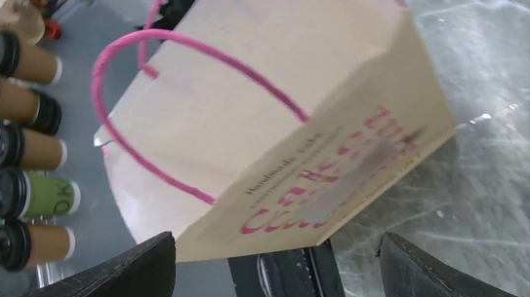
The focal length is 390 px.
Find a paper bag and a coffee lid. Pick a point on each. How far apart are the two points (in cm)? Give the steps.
Paper bag: pixel (326, 31), depth ≈ 20.2 cm
Coffee lid: pixel (9, 243), depth ≈ 62.9 cm
Gap across the image ≈ 51.5 cm
Depth gap = 62.9 - 20.2 = 42.7 cm
Total distance = sqrt(gap across the image^2 + depth gap^2) = sqrt(51.5^2 + 42.7^2) = 66.9 cm
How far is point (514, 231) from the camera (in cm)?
38.7
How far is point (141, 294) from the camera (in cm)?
11.3
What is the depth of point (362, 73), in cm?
20.1
